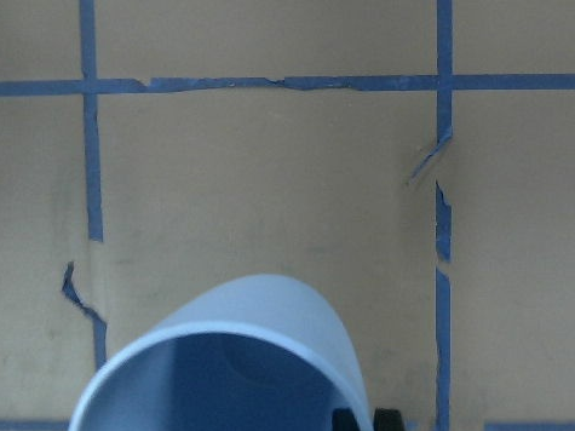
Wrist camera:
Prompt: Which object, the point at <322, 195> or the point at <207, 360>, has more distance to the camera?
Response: the point at <322, 195>

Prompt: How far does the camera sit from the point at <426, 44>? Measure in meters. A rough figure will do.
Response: 0.36m

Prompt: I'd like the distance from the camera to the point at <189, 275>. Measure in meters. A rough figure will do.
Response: 0.39m

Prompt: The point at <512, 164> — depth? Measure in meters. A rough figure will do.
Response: 0.36m

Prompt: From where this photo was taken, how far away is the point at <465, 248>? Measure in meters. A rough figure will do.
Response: 0.37m

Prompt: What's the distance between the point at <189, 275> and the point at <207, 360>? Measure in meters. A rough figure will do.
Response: 0.17m

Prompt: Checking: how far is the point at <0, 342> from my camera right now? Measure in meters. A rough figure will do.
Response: 0.40m

